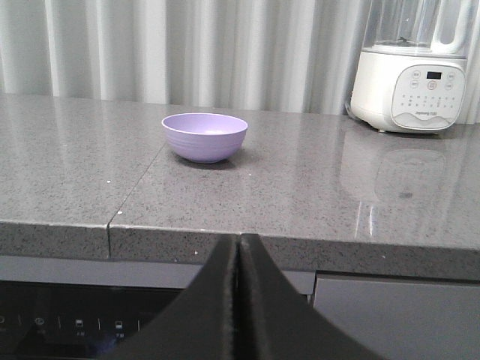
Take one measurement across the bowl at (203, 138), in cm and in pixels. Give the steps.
True size ≈ 11.5 cm
Edge pixels: (166, 138), (244, 138)
Size in the image = 244 − 166 = 78 px
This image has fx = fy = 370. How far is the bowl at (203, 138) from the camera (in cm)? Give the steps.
Depth = focal length × true size ÷ size in the image = 370 × 11.5 ÷ 78 = 54.6 cm
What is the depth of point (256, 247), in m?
0.106
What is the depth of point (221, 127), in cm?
64.3
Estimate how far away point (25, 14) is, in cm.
95.7
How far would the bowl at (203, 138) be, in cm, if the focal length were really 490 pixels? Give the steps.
Depth = focal length × true size ÷ size in the image = 490 × 11.5 ÷ 78 = 72.2 cm
